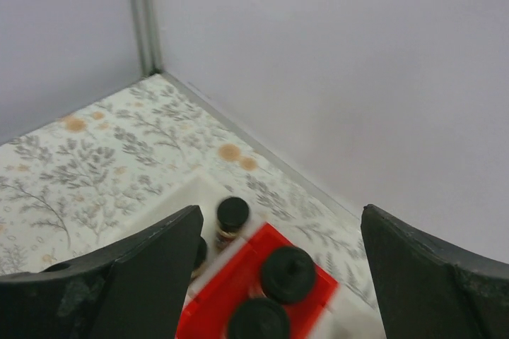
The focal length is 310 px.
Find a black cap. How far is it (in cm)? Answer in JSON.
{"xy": [288, 275], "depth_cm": 32.5}
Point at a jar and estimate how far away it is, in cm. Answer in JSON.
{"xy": [231, 211], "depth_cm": 36.2}
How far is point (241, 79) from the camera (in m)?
0.516
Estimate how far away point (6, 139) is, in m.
0.479
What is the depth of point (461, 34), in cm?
28.8
